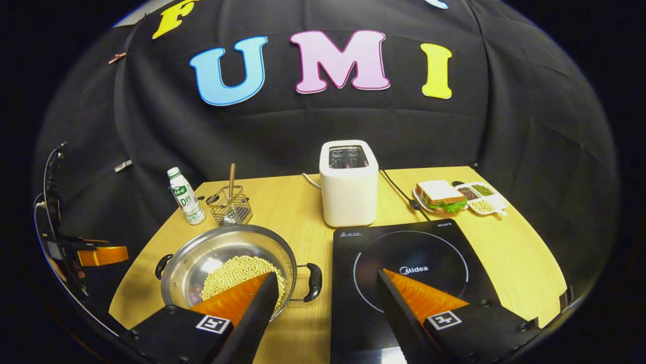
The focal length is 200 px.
nearer to lens (the point at [446, 179] / the white toaster located at [348, 183]): the white toaster located at [348, 183]
depth at the steel pot located at [207, 250]: 36.0 centimeters
the point at [445, 222]/the sandwich plate located at [440, 196] farther from lens: the sandwich plate located at [440, 196]
the point at [189, 87] distance from viewpoint: 61.5 centimeters
Distance (the white toaster located at [348, 183], the steel pot located at [207, 250]): 35.0 centimeters
measured distance the black induction cooktop located at [416, 251] to the point at [445, 222]: 12.4 centimeters
